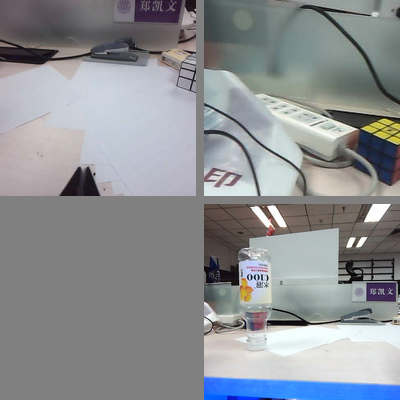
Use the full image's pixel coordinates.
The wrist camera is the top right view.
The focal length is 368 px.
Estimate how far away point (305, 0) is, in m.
0.839
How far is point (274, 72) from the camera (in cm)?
67.7
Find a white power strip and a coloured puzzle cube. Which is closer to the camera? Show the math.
White power strip: at (303, 123), depth ~ 49.5 cm
Coloured puzzle cube: at (390, 150), depth ~ 44.1 cm
Compare the depths: 44.1 < 49.5
Closer to the camera: coloured puzzle cube
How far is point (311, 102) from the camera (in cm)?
68.0
